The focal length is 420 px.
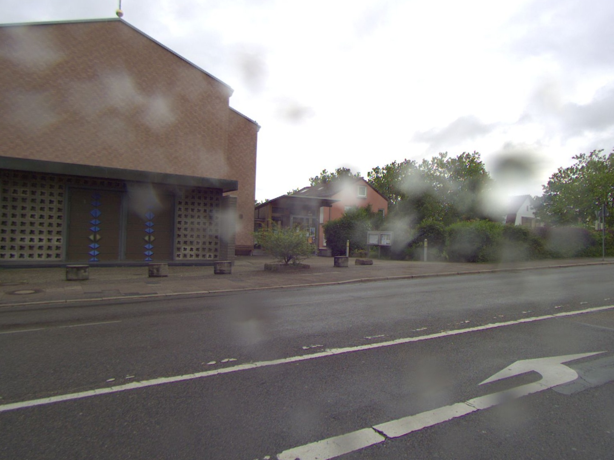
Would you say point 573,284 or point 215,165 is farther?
point 215,165

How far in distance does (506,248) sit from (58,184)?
2161cm

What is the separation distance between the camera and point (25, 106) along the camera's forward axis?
1988cm

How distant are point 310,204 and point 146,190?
12.6m

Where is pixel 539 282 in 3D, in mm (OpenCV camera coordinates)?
(6604, 1412, 11720)

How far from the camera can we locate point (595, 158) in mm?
49424

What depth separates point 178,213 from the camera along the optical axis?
20066 millimetres

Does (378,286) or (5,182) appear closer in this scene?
(378,286)

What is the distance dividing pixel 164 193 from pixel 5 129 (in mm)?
7648

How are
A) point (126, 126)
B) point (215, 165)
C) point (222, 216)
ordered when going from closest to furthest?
point (222, 216) < point (126, 126) < point (215, 165)

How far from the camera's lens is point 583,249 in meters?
26.8

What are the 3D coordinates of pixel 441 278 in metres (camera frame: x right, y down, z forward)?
(4.16, 1.45, 12.89)

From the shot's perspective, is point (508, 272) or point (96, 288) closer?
point (96, 288)

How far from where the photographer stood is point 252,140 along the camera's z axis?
28.6 m

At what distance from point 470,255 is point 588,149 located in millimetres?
40601

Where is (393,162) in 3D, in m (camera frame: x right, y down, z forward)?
(16.15, -12.17, 77.40)

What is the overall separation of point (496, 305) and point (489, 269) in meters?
9.64

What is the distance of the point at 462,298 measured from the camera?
8841mm

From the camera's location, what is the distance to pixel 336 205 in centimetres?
5163

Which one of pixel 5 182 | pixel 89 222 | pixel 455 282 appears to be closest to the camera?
pixel 455 282

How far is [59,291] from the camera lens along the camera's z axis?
10097 millimetres

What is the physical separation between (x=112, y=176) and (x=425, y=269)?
13.6 m

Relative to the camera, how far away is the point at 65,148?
20.7 m
